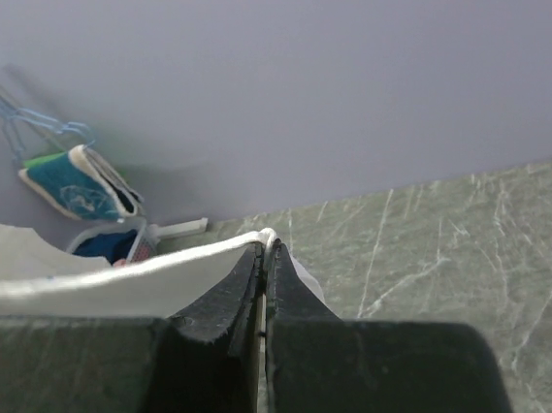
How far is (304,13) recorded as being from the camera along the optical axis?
1.895ft

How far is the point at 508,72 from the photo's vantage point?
1.960 feet

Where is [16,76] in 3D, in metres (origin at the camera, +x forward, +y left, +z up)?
(0.748, 0.510, 0.257)

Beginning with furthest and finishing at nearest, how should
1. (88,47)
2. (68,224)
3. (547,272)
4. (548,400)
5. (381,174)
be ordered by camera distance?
(68,224) → (381,174) → (88,47) → (547,272) → (548,400)

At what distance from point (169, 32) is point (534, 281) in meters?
0.71

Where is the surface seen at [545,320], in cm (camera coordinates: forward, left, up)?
(54.3, -39.1, -16.5)

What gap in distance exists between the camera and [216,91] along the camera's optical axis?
70.8cm

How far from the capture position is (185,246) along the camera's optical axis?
98.7cm

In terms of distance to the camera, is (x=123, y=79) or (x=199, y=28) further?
(x=123, y=79)

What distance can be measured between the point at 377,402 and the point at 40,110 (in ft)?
3.10

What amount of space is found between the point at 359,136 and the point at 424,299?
1.053 ft

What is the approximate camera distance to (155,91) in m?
0.73

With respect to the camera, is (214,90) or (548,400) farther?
(214,90)

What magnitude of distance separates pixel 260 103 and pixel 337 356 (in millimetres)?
712

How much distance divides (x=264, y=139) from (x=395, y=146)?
0.26 meters

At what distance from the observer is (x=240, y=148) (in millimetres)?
806

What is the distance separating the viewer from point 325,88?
0.67 m

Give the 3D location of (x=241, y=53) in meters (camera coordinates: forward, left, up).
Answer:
(0.644, 0.059, 0.259)

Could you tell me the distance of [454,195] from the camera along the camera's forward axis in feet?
2.45

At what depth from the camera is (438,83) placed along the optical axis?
2.067ft

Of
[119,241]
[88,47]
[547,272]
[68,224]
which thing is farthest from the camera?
[68,224]

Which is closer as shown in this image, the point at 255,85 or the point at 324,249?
the point at 255,85

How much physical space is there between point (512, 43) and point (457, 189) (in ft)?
0.94
